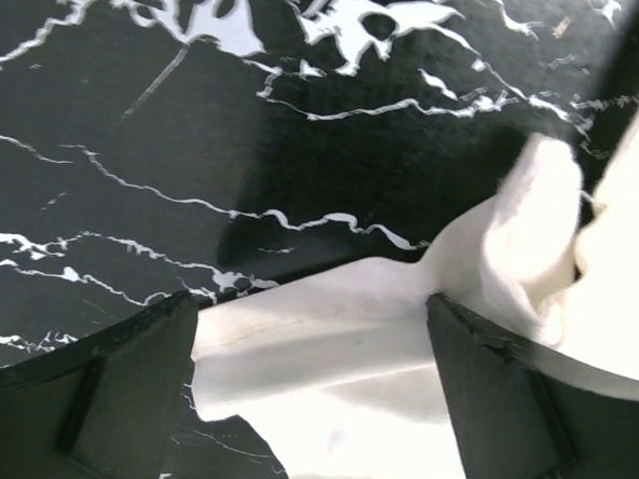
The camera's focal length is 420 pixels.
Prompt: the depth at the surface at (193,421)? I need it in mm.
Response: 207

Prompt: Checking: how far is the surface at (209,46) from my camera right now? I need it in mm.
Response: 124

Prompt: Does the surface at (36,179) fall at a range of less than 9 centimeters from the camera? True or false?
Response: False

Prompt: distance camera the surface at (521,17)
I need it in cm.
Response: 10.8

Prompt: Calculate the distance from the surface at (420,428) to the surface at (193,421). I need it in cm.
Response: 11.1

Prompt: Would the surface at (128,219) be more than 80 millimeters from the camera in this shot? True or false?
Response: True

